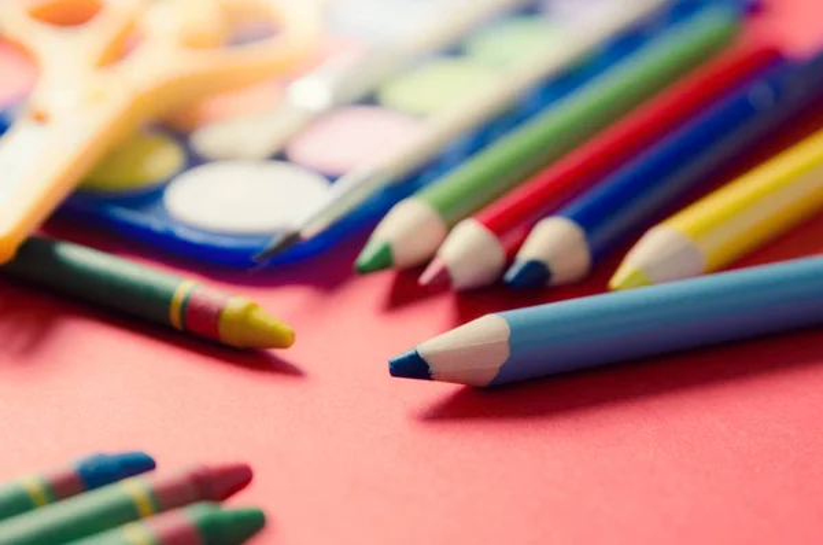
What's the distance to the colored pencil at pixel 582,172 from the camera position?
26.9 centimeters from the camera.
